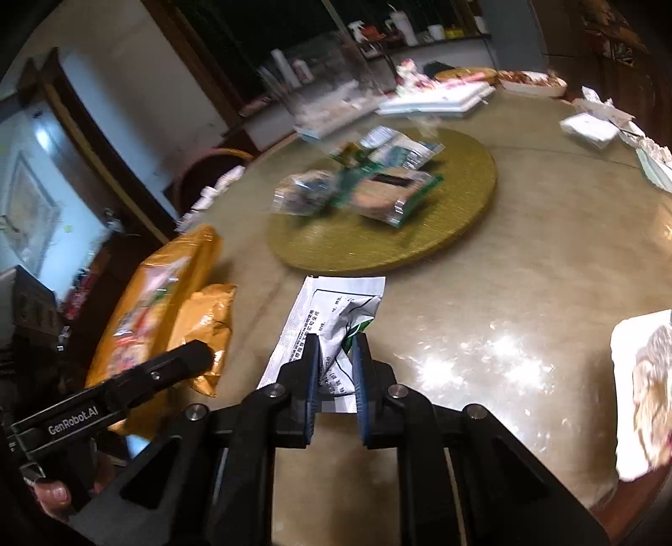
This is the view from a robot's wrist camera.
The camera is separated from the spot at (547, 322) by 5.5 in.
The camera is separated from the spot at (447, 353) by 6.7 in.
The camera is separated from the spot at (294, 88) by 19.3 in.
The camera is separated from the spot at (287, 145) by 27.8 in.
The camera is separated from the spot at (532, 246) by 7.1 in.
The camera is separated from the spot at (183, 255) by 15.7 in.
